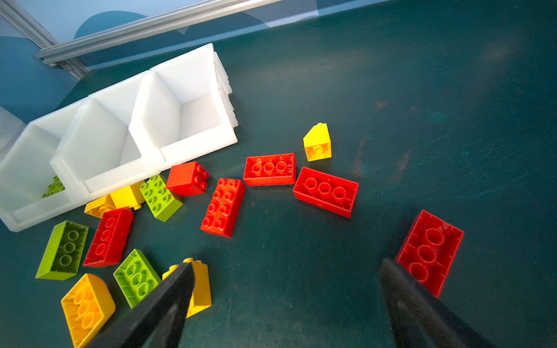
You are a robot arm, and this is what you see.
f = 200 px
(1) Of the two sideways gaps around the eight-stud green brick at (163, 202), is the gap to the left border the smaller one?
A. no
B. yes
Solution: B
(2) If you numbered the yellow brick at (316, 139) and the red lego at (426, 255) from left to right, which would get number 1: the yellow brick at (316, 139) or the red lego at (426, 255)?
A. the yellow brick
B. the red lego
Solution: A
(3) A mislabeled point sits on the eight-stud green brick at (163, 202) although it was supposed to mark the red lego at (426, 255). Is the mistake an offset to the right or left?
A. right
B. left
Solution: B
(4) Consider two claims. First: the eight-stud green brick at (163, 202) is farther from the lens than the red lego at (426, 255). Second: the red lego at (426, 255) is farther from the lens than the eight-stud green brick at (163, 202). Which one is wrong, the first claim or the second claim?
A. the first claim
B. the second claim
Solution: B
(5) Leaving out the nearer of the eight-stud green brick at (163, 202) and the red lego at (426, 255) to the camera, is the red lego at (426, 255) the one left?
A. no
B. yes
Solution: A
